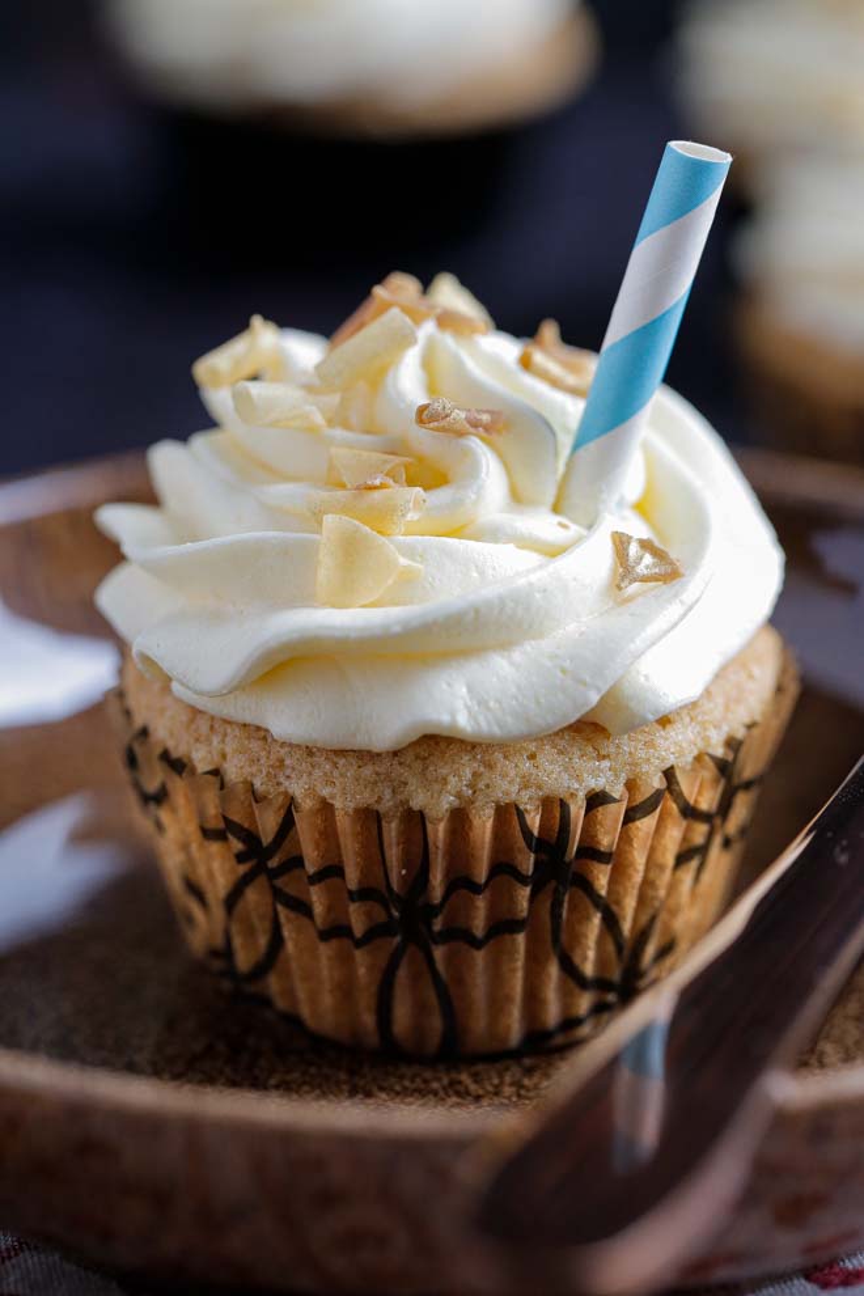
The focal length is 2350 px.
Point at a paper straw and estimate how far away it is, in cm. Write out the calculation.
Position in the image: (642, 326)
Endpoints: (581, 522), (702, 145)
Span in the image = √((702 − 581)² + (522 − 145)²) = 396 px
Physical span ≈ 3.9 cm
Depth = focal length × physical span ÷ span in the image = 2350 × 3.9 ÷ 396 = 23.1 cm
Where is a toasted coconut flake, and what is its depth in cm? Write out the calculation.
Position in the image: (373, 507)
Endpoints: (310, 505), (422, 508)
Span in the image = √((422 − 310)² + (508 − 505)²) = 112 px
Physical span ≈ 1.1 cm
Depth = focal length × physical span ÷ span in the image = 2350 × 1.1 ÷ 112 = 23.1 cm
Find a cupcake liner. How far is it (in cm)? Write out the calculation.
Position in the image: (450, 898)
Endpoints: (178, 909), (728, 888)
Span in the image = √((728 − 178)² + (909 − 888)²) = 550 px
Physical span ≈ 5.5 cm
Depth = focal length × physical span ÷ span in the image = 2350 × 5.5 ÷ 550 = 23.5 cm
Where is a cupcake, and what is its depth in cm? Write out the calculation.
Position in the image: (437, 684)
Endpoints: (348, 322), (532, 1045)
Span in the image = √((532 − 348)² + (1045 − 322)²) = 746 px
Physical span ≈ 7.3 cm
Depth = focal length × physical span ÷ span in the image = 2350 × 7.3 ÷ 746 = 23.0 cm
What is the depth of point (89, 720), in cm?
28.1
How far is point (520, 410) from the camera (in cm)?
23.6
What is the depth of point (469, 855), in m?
0.224
